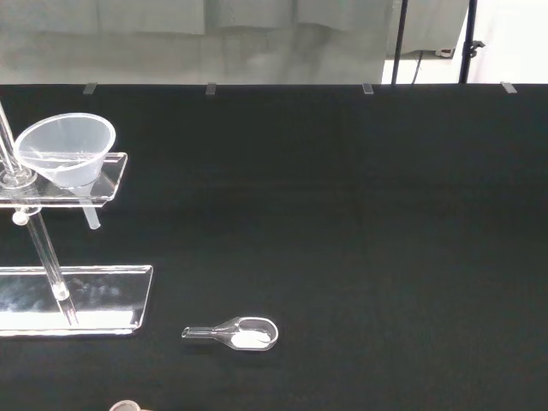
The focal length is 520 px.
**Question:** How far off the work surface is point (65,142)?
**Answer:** around 20.9 centimetres

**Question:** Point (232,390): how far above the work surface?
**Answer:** around 0.0 centimetres

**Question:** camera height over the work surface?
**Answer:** around 49.9 centimetres

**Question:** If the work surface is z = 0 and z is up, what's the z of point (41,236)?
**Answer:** around 10.7 centimetres

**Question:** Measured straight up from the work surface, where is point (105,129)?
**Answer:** around 22.9 centimetres

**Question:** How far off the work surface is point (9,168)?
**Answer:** around 20.2 centimetres

